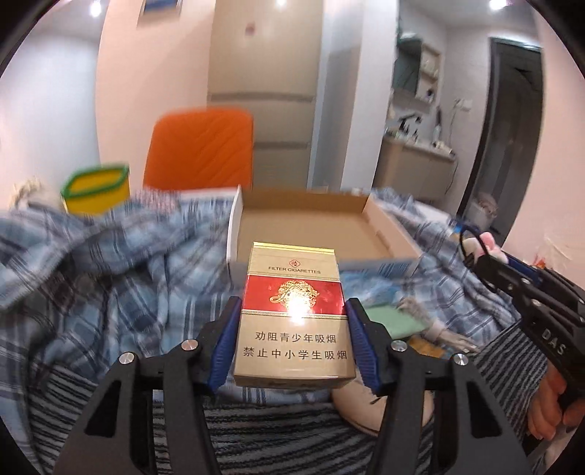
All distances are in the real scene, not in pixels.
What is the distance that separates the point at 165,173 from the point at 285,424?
0.712 metres

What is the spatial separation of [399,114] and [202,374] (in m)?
2.111

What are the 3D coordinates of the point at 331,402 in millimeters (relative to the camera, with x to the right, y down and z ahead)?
(27, 110, 125)

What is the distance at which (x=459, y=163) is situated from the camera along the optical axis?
150.9 cm

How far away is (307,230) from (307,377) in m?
0.281

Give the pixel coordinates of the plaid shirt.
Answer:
(110, 277)

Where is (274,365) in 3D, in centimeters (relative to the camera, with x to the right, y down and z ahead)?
(-0.7, 5.3, 8.7)

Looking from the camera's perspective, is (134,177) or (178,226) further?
(134,177)

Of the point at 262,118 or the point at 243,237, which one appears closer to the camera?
the point at 243,237

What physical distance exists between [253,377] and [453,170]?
6.841 ft

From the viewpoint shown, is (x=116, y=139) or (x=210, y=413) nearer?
(x=210, y=413)

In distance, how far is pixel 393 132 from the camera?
1218mm

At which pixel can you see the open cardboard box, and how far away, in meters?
(311, 226), 0.361 meters

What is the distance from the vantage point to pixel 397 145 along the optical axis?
4.059ft

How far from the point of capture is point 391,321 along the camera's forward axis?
0.573 feet

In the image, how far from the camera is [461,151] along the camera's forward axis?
4.732 ft

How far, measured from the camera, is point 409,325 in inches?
6.42

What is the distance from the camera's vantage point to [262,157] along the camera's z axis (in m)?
1.048

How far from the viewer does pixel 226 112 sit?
21.56 inches

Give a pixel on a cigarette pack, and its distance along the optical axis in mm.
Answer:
(294,318), 106 mm
